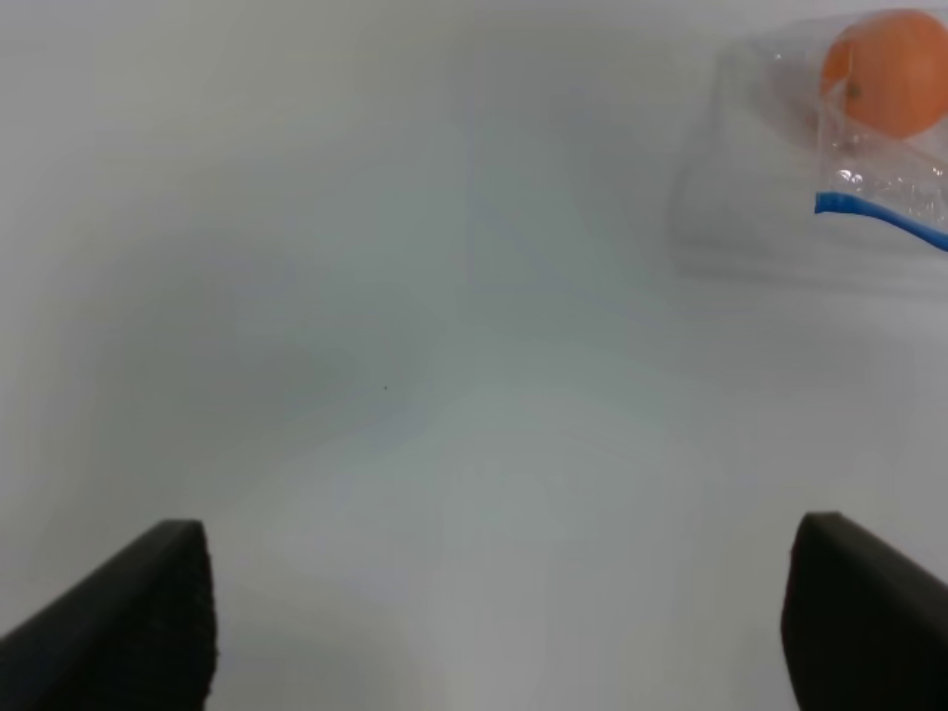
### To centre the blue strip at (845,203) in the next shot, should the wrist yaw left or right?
right

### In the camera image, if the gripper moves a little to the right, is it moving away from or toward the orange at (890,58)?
toward

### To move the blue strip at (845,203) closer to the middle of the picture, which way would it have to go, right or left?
left

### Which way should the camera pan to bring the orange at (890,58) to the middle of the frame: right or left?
right

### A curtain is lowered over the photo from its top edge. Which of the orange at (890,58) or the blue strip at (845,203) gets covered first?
the orange

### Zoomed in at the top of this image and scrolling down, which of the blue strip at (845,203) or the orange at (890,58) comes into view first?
the orange

